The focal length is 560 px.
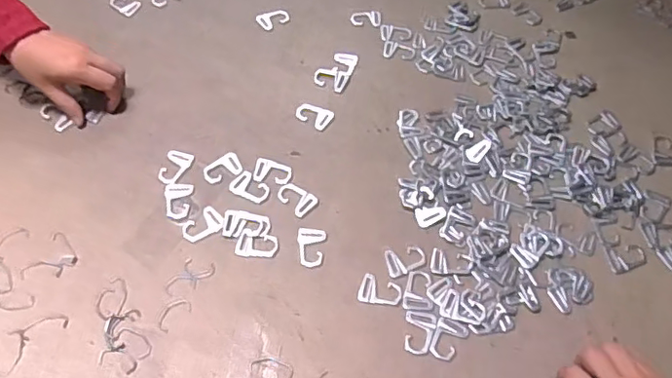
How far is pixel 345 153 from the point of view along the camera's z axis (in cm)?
65.2

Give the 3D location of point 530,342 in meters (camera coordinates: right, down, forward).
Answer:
(0.185, 0.146, 0.536)

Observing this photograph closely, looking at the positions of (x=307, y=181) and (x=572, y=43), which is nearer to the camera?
(x=307, y=181)

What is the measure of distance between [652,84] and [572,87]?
0.115 metres

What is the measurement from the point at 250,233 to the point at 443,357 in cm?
23.0

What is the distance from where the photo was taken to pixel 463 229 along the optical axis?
599 mm

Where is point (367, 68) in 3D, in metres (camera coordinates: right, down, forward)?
(0.041, -0.157, 0.731)

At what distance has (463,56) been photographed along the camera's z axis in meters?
0.746

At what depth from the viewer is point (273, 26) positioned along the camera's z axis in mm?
772

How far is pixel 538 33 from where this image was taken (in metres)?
0.777

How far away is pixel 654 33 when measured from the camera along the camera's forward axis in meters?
0.790

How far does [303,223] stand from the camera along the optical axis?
0.600 meters

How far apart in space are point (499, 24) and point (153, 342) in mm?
603

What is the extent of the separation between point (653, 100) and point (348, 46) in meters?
0.401

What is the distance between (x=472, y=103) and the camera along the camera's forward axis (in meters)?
0.698

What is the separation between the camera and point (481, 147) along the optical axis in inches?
25.90

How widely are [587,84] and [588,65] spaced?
0.042m

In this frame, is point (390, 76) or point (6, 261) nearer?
point (6, 261)

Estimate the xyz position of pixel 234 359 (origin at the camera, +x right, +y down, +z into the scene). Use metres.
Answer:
(-0.094, 0.157, 0.519)

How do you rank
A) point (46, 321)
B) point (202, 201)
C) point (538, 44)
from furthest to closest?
point (538, 44) > point (202, 201) > point (46, 321)

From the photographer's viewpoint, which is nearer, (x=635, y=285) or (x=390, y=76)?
(x=635, y=285)

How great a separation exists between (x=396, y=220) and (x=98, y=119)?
0.377 m

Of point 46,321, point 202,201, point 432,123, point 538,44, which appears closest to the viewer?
point 46,321
